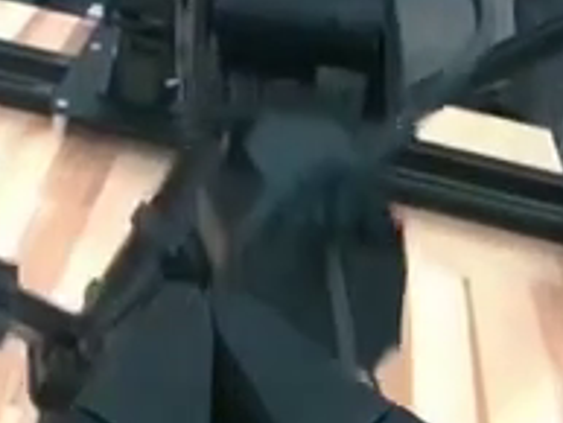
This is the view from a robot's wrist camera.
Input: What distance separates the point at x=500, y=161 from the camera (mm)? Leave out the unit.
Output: 813
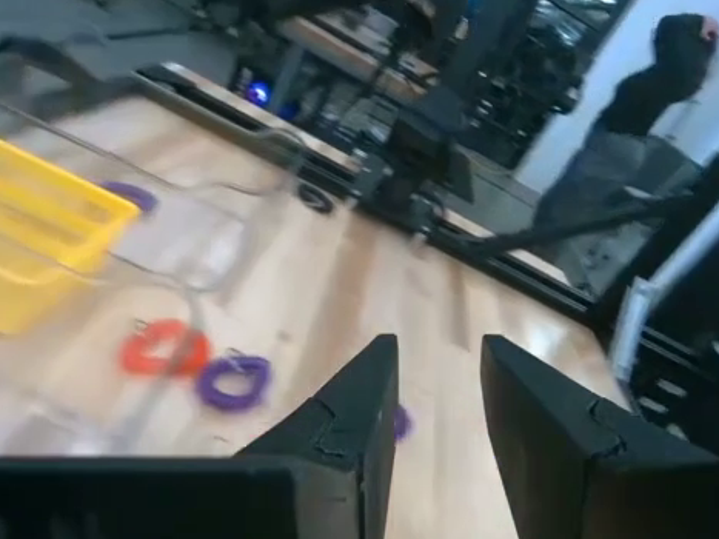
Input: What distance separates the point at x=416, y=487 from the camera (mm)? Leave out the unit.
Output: 352
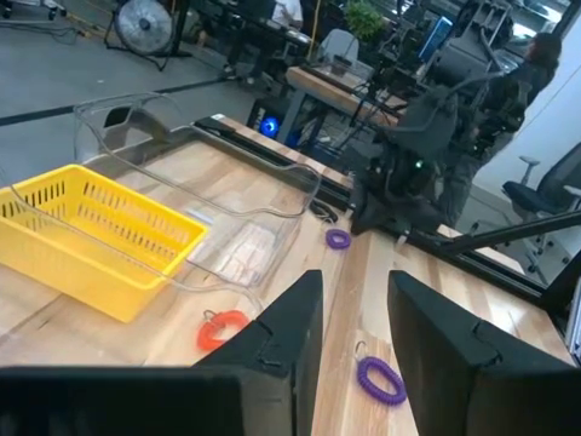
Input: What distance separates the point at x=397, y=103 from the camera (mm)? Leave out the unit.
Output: 2009
